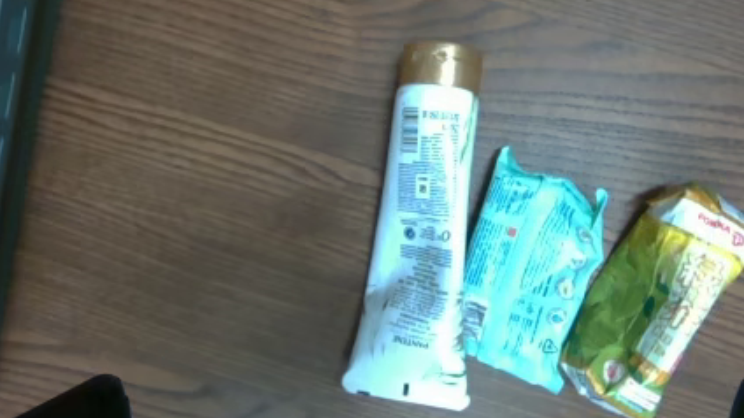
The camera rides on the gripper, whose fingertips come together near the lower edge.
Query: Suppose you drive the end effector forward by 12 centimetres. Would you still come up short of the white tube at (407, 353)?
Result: yes
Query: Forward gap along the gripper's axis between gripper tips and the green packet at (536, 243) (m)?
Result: 0.225 metres
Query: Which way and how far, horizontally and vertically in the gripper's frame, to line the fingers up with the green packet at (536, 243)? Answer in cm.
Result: right by 6.9 centimetres, down by 9.7 centimetres
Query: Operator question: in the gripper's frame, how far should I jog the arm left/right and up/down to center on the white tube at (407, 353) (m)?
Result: left by 0.007 metres, down by 0.150 metres
